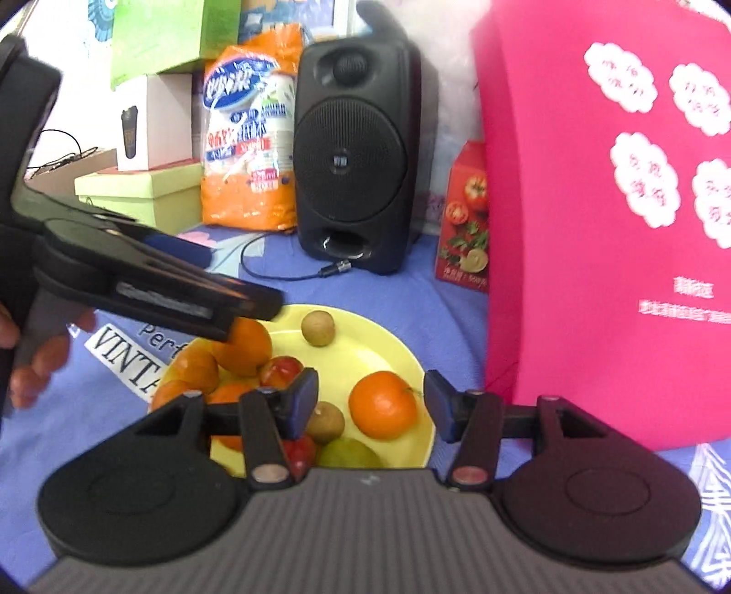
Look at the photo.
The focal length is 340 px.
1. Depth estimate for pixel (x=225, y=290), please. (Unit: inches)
5.4 inches.
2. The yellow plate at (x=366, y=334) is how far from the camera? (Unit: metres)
0.249 metres.
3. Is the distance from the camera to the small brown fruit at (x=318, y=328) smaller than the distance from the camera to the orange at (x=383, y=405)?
No.
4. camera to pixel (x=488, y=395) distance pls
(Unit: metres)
0.091 metres.
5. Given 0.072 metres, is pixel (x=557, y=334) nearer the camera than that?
No.
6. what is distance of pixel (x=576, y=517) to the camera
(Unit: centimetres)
3.9 centimetres.
